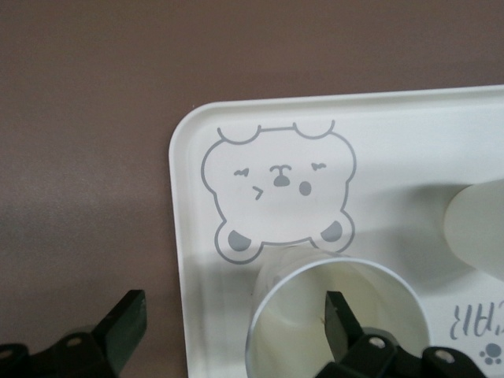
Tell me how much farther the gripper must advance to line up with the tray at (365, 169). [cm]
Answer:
4.8
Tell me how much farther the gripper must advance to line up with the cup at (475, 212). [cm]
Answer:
2.3
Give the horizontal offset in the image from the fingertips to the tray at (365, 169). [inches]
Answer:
3.3 right
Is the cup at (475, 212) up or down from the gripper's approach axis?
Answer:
up
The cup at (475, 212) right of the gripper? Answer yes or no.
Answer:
yes
